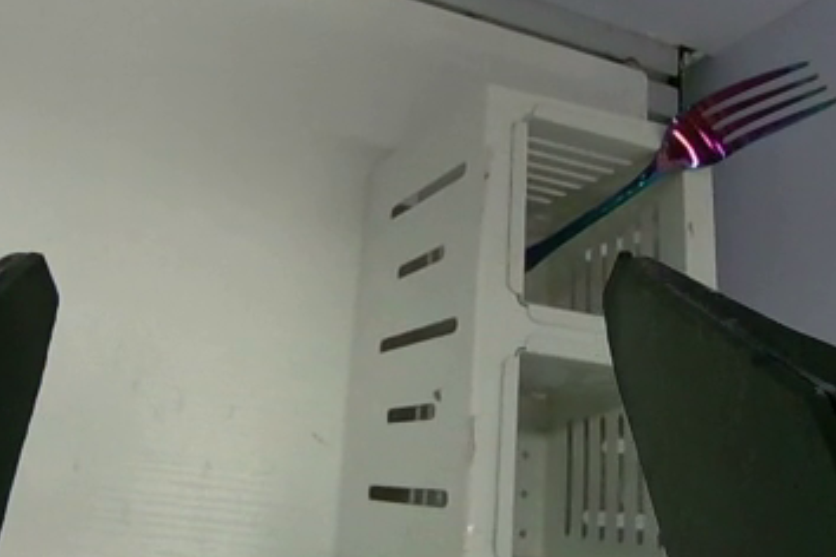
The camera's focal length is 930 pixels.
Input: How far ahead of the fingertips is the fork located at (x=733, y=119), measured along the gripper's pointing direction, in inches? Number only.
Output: 6.8
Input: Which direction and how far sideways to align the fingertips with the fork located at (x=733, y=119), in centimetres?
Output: right 16.4
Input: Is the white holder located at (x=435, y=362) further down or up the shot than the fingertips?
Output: down
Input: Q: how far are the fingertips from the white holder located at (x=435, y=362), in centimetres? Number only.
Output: 22.1
